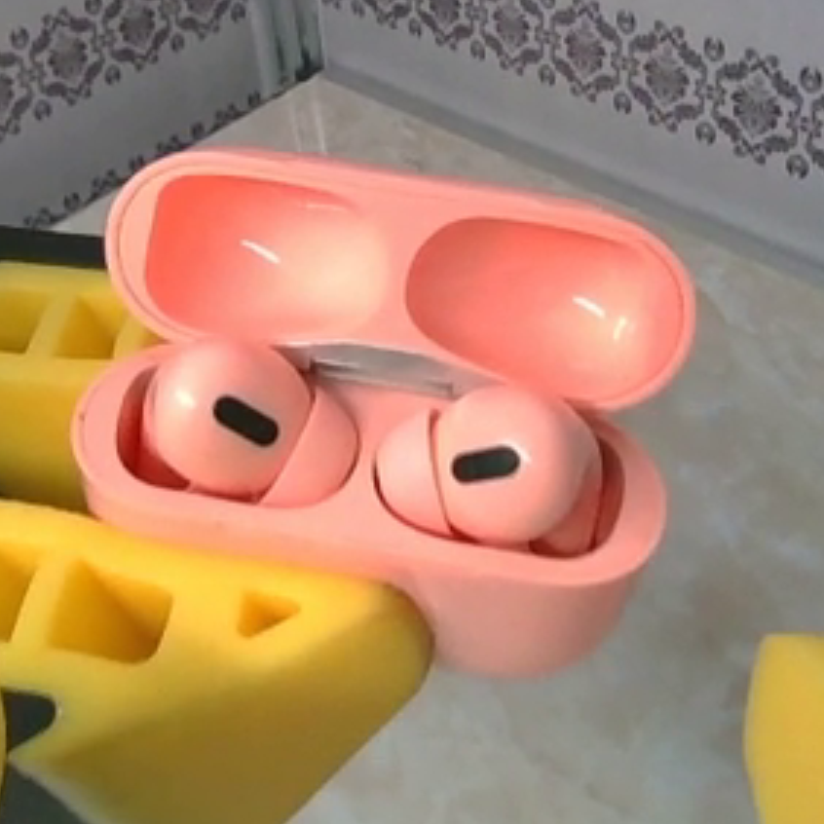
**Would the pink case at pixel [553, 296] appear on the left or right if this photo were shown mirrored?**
left

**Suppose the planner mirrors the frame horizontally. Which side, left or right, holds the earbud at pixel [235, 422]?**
right

